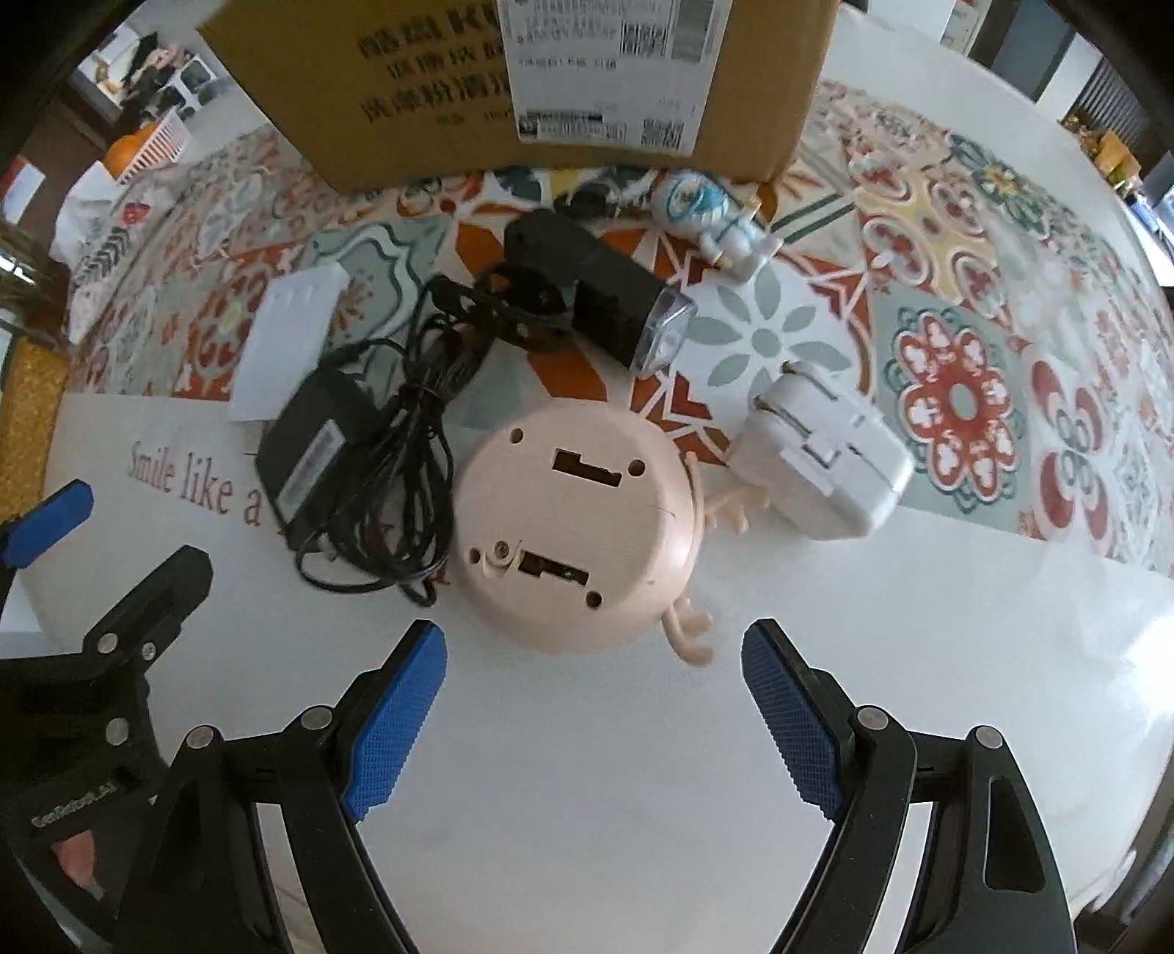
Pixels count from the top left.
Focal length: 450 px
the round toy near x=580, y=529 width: 2.6 in
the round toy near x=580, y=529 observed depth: 4.3 in
